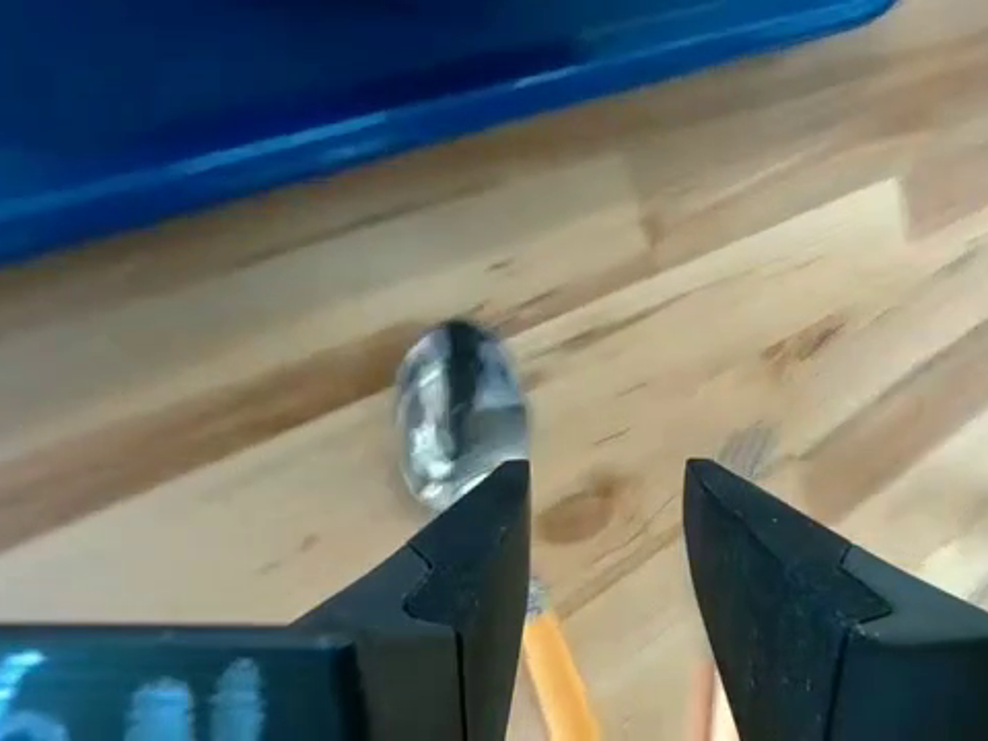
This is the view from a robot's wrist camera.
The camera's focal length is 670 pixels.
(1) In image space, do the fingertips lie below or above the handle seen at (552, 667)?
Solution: above
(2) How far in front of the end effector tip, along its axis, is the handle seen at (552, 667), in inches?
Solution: about 3.3 in
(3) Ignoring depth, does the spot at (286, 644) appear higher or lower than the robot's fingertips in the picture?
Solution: lower
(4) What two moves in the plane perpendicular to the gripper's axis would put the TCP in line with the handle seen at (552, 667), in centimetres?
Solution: left by 1.1 cm, down by 11.5 cm
